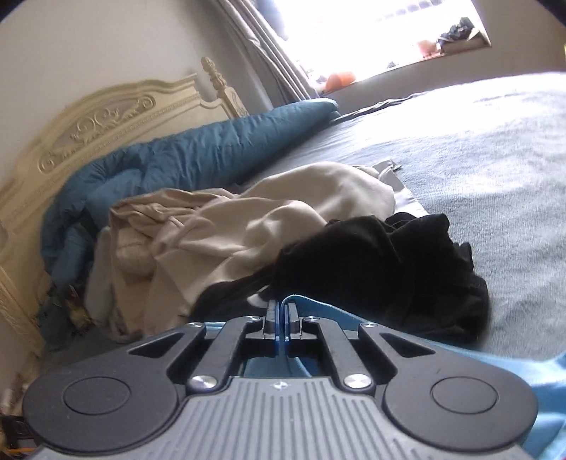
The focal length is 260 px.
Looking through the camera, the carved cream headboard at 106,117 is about 987 millimetres away.
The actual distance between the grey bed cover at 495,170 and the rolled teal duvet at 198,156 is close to 822 millimetres.
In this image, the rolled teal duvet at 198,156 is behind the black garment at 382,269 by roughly 645 millimetres.
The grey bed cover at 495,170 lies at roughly 254 millimetres from the camera.
